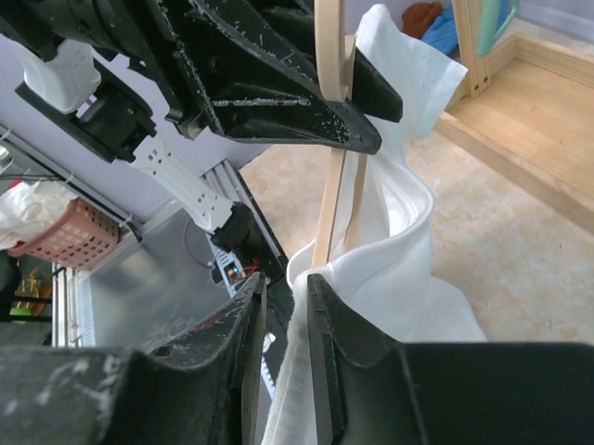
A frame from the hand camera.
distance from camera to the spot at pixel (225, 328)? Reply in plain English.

The camera sees the spot at pixel (225, 328) at a depth of 90 millimeters.

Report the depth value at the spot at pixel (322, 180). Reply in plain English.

From the viewpoint of this photo, the spot at pixel (322, 180) is 786 millimeters away.

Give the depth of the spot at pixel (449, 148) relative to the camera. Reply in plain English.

The estimated depth of the spot at pixel (449, 148) from the camera is 690 millimeters.

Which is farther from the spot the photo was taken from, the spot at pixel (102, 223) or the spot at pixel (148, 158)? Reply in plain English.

In terms of distance to the camera, between the spot at pixel (102, 223) and the spot at pixel (148, 158) the larger belongs to the spot at pixel (102, 223).

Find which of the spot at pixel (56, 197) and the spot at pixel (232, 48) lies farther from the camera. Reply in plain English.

Between the spot at pixel (56, 197) and the spot at pixel (232, 48), the greater distance from the camera belongs to the spot at pixel (56, 197).

